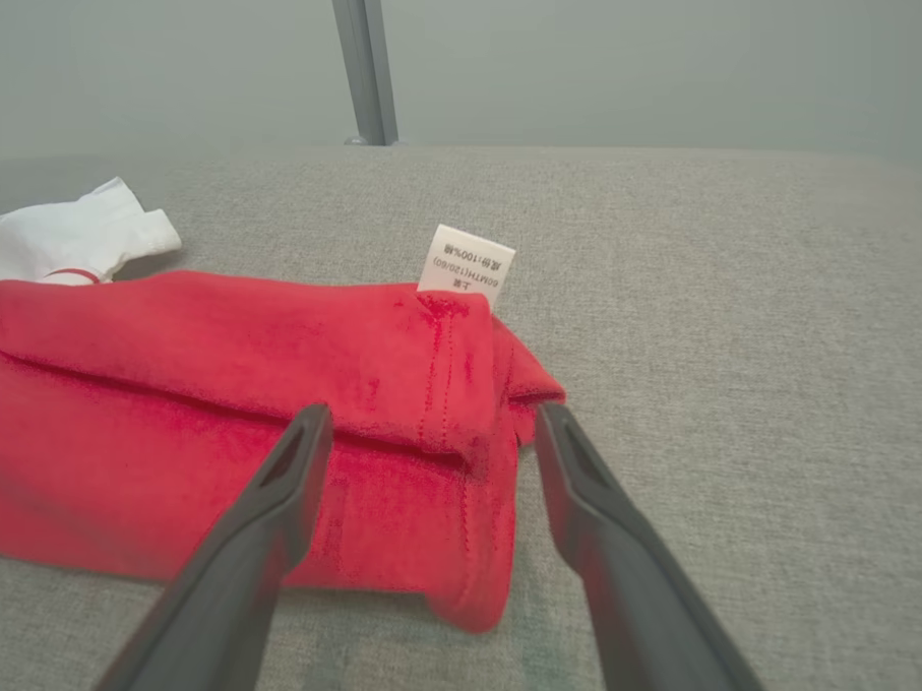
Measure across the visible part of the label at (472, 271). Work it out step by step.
Physical span ≈ 2.6 cm
Endpoints: (426, 256), (504, 282)
Span in pixels = √((504 − 426)² + (282 − 256)²) = 82 px
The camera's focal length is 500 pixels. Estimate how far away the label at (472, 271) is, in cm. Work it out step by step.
Distance from the camera = focal length × physical span / span in pixels = 500 × 2.6 / 82 = 15.9 cm
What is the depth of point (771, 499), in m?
0.152
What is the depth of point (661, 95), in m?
0.527
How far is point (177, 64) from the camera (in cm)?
64.2
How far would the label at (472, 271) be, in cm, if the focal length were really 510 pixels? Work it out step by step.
Distance from the camera = focal length × physical span / span in pixels = 510 × 2.6 / 82 = 16.2 cm
